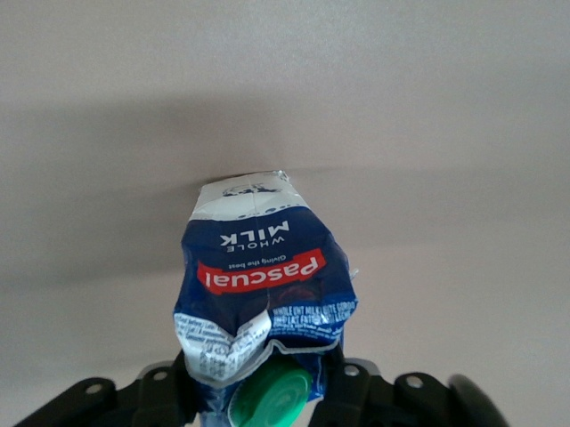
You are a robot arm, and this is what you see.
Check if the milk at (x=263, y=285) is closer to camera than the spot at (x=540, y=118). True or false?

true

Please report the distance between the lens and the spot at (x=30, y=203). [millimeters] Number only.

275

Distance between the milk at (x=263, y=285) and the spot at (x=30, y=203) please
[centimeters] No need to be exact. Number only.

26

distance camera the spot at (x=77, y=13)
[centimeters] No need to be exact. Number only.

23

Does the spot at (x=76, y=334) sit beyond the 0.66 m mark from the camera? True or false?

false

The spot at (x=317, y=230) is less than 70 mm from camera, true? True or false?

false

